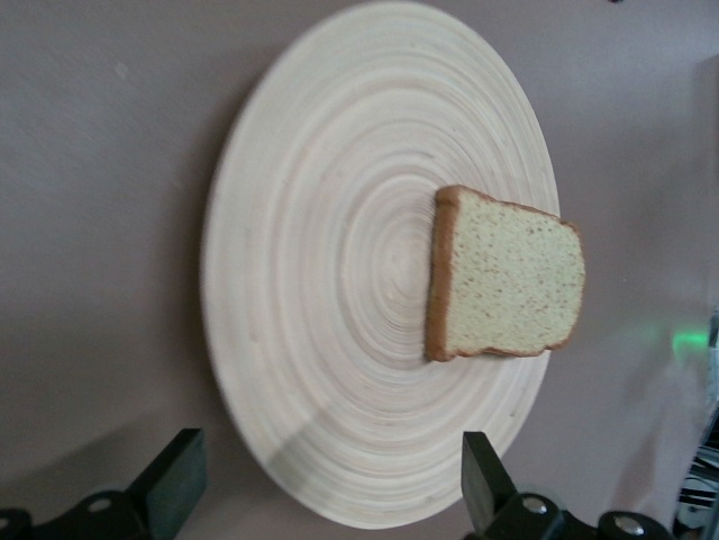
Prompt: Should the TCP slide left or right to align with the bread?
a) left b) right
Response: b)

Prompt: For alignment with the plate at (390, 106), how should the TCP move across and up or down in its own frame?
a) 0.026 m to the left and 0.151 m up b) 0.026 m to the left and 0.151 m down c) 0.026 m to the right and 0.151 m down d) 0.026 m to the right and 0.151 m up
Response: d)

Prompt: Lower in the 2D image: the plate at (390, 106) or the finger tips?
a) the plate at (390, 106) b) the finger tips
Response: b)

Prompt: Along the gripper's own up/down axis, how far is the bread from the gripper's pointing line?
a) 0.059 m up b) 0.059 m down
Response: a)

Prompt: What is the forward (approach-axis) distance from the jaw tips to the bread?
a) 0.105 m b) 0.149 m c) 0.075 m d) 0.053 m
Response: b)

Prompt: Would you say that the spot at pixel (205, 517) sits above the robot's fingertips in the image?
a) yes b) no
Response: b)

